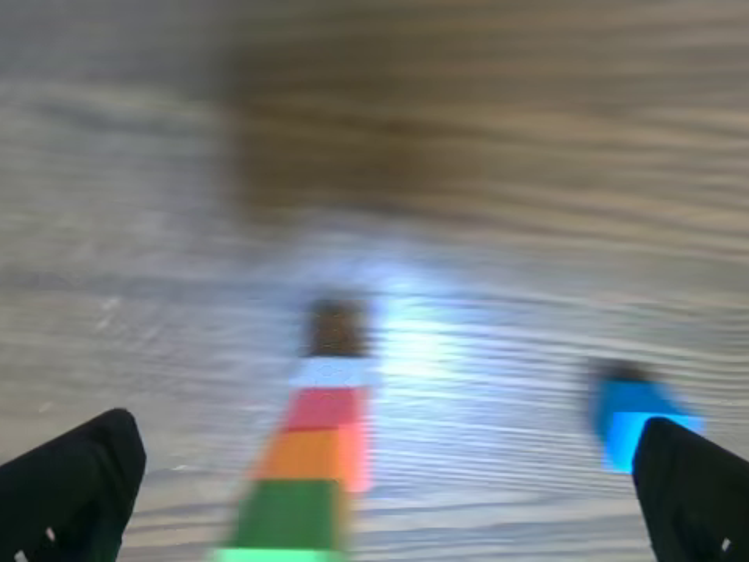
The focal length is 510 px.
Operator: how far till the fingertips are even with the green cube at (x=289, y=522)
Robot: 0.9 cm
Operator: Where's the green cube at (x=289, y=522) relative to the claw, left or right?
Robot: Left
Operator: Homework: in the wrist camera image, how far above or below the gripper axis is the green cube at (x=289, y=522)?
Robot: 3.7 cm down
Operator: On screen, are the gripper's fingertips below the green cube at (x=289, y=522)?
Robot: No
